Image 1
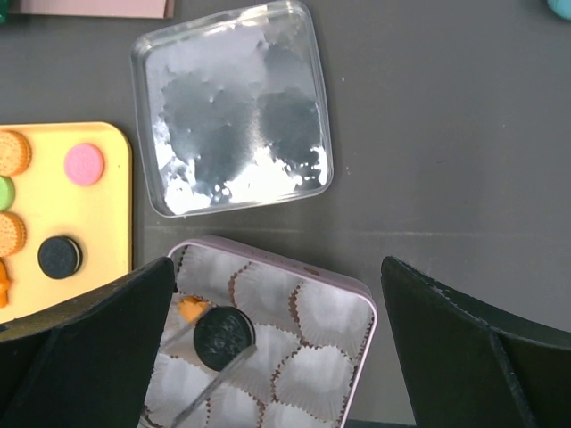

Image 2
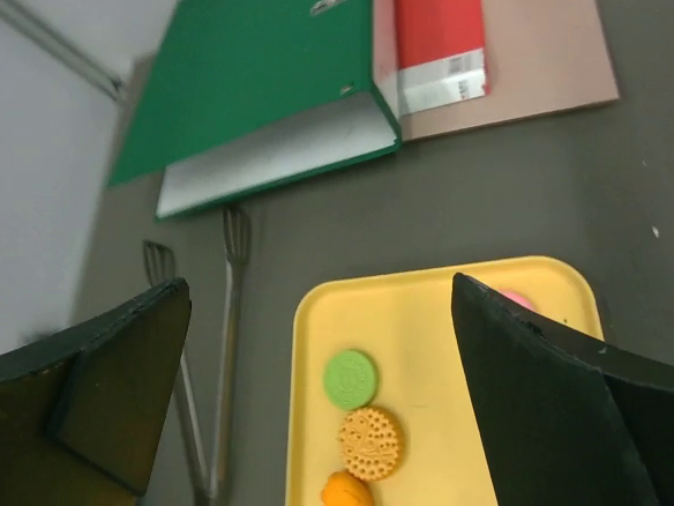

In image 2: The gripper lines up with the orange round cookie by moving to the right.
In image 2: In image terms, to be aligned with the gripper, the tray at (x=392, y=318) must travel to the left.
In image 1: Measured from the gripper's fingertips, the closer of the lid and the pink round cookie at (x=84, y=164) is the lid.
